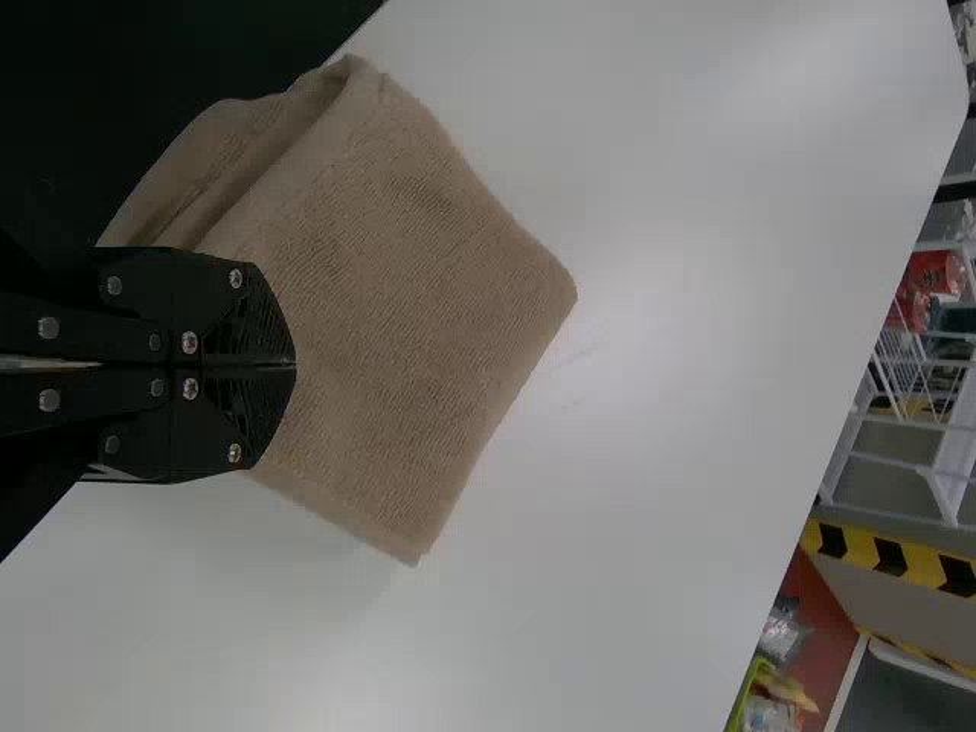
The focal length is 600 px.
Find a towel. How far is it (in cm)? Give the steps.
Location: (403, 305)
Edge pixels: (191, 123), (479, 452)
Size in pixels = √((479 - 191)² + (452 - 123)²) = 437 px
Actual size ≈ 19.6 cm
Distance = focal length × actual size / size in pixels = 600 × 19.6 / 437 = 26.9 cm
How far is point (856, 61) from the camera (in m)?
0.627
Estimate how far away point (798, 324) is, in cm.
58.7
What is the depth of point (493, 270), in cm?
30.7
